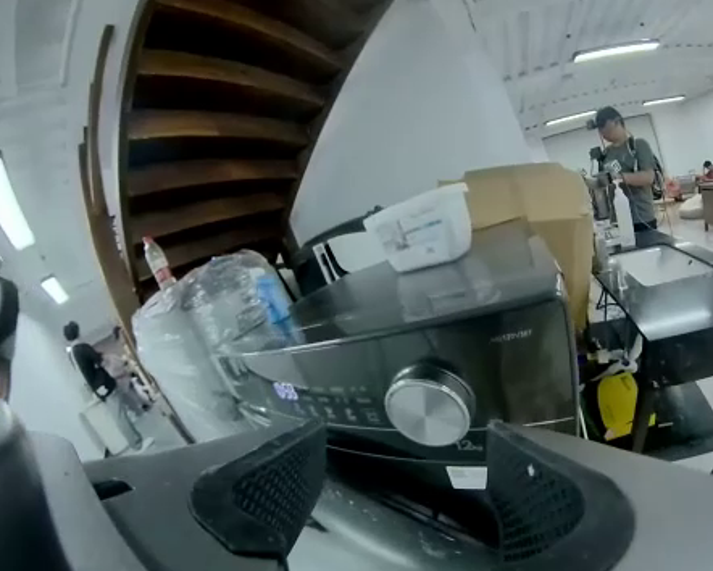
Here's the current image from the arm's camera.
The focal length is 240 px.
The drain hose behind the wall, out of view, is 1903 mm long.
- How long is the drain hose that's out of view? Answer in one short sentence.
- The drain hose is 1903 mm long.
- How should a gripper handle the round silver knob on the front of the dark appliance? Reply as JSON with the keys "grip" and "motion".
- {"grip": "hold the knob by its outer rim with light, even pressure", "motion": "turn it gently about its centre without pulling"}
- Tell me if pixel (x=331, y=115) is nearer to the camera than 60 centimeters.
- no
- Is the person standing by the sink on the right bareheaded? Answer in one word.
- No
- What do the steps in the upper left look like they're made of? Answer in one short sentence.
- They look like they're made of wood.
